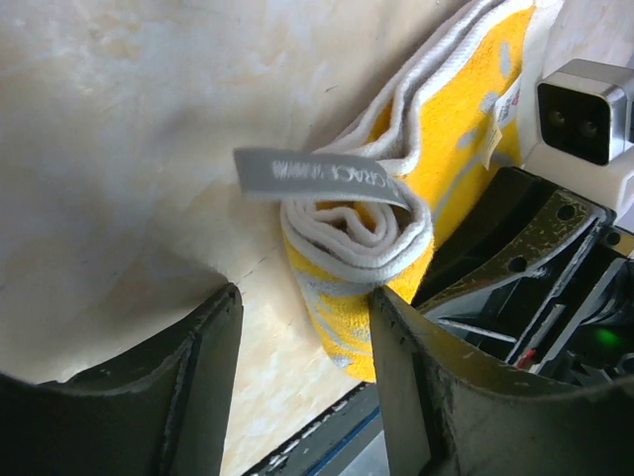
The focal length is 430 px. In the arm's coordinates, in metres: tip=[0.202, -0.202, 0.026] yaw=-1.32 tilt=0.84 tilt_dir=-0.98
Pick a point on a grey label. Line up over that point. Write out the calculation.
Grey label: at (279, 174)
Spot straight below the gripper: (303, 293)
Gap right in the picture ~ -0.018 m
Gap up in the picture ~ 0.056 m
Picture right, in the arm's axes = (cos(yaw), sin(yaw)) = (cos(-1.32), sin(-1.32)) = (0.248, -0.969)
Picture up, in the arm's axes = (-sin(yaw), cos(yaw)) = (0.969, 0.248)
Move = gap right * picture right + gap up * picture up = -0.018 * (0.248, -0.969) + 0.056 * (0.969, 0.248) = (0.050, 0.031) m
Target = tip + move = (0.202, -0.202) + (0.050, 0.031) = (0.252, -0.171) m
Distance to move = sqrt(0.050**2 + 0.031**2) = 0.059 m
Lined up before moving (within 0.02 m)? 0.059 >= 0.02, so no
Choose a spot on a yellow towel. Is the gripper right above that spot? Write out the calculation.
Yellow towel: at (452, 109)
Spot straight below the gripper: (303, 293)
Gap right in the picture ~ 0.087 m
Gap up in the picture ~ 0.044 m
Picture right, in the arm's axes = (cos(yaw), sin(yaw)) = (cos(-1.32), sin(-1.32)) = (0.248, -0.969)
Picture up, in the arm's axes = (-sin(yaw), cos(yaw)) = (0.969, 0.248)
Move = gap right * picture right + gap up * picture up = 0.087 * (0.248, -0.969) + 0.044 * (0.969, 0.248) = (0.064, -0.073) m
Target = tip + move = (0.202, -0.202) + (0.064, -0.073) = (0.266, -0.275) m
Distance to move = sqrt(0.064**2 + (-0.073)**2) = 0.097 m
Lined up (within 0.02 m)? 0.097 >= 0.02, so no
